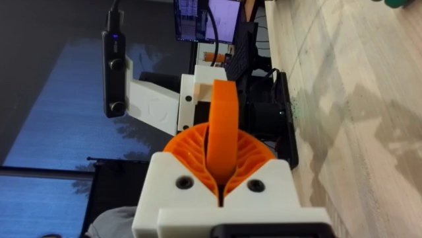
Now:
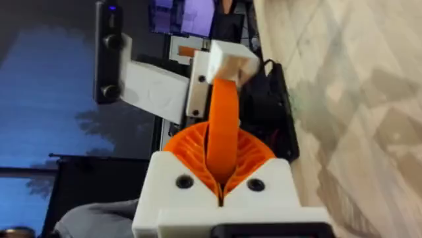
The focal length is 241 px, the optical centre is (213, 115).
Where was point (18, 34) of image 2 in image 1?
[62, 48]
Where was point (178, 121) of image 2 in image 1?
[175, 133]
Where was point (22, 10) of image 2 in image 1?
[65, 26]
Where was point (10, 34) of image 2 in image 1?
[56, 48]
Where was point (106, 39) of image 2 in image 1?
[111, 63]
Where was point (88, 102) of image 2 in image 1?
hidden
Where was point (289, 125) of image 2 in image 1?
[289, 133]
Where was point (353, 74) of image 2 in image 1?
[340, 86]
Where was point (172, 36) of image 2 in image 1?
[199, 43]
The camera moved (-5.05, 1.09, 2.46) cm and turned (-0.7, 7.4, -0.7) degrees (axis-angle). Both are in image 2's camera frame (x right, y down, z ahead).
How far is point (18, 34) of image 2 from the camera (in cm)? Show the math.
In image 1: (62, 48)
Lens distortion: small
Corrected for the turn = (62, 48) rotated by (0.7, -7.4, 0.7) degrees = (15, 36)
Shift in x = 15 - 18 = -3 px, too small to triangulate
Estimated depth ~ 208.5 cm
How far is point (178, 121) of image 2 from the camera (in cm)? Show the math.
In image 1: (175, 133)
Lens distortion: small
Corrected for the turn = (175, 133) rotated by (0.7, -7.4, 0.7) degrees = (142, 130)
Shift in x = 142 - 178 = -36 px
Pixels from centre = 142 - 213 = -71 px
Depth = (focal length * move right - pixels from centre * move ahead) / shift = (241 * (-5.05) - (-71) * 2.46) / (-36) = (-1217.05 - (-174.66)) / (-36) = -1042.39 / (-36) = 29.0 cm
